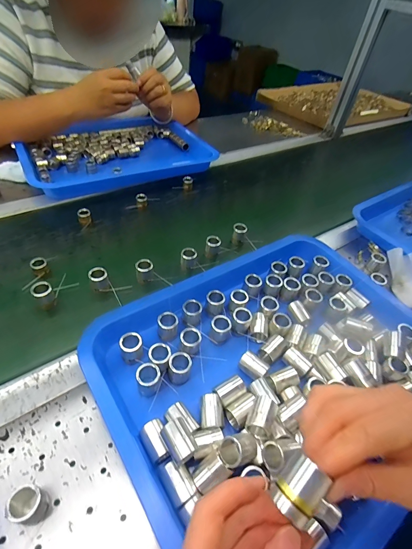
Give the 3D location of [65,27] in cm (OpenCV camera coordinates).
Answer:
(-26.8, -47.1, 57.2)

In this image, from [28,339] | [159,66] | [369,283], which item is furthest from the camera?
[159,66]

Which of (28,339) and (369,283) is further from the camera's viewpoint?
(369,283)

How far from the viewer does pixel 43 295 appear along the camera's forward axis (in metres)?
0.364

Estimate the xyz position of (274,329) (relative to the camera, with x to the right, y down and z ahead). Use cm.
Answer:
(8.3, 6.7, 36.5)

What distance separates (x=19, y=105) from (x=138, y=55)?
0.346 m

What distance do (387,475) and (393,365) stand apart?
201 millimetres

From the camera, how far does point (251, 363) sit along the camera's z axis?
12.94 inches

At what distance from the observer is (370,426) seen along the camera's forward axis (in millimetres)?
171

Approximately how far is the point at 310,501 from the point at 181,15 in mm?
2952

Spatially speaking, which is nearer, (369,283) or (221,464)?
(221,464)

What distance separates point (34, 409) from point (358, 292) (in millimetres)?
417

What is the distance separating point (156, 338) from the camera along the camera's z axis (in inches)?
13.62

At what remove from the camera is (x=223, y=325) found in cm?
35.5

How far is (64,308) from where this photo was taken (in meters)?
0.385

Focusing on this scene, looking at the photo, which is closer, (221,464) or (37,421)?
(221,464)

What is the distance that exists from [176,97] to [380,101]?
87.0 cm

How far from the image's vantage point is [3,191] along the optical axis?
0.538m

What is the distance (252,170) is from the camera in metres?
0.694

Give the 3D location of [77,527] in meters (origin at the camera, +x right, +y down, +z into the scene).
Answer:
(-0.101, 0.200, 0.237)

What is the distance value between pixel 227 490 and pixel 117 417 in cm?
13.0

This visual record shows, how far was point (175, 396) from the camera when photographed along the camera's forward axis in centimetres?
31.0

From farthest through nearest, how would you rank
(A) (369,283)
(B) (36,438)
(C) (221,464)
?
(A) (369,283) → (B) (36,438) → (C) (221,464)
